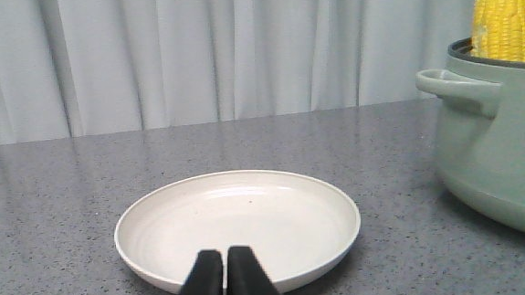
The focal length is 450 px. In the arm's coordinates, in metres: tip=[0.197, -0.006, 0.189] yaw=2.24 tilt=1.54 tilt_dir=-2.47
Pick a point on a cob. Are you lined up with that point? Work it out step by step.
Cob: at (499, 5)
Spot straight below the gripper: below the picture
Error right in the picture ≈ 0.245 m
Error up in the picture ≈ 0.308 m
Picture right, in the arm's axes = (cos(yaw), sin(yaw)) = (cos(2.24), sin(2.24)) = (-0.620, 0.784)
Picture up, in the arm's axes = (-sin(yaw), cos(yaw)) = (-0.784, -0.620)
Move = error right · picture right + error up · picture up = 0.245 · (-0.620, 0.784) + 0.308 · (-0.784, -0.620) = (-0.393, 0.001) m
Goal = tip + move = (0.197, -0.006) + (-0.393, 0.001) = (-0.196, -0.005) m
Distance to move = √((-0.393)² + 0.001²) = 0.393 m
Lined up (within 0.02 m)? 0.393 ≥ 0.02, so no
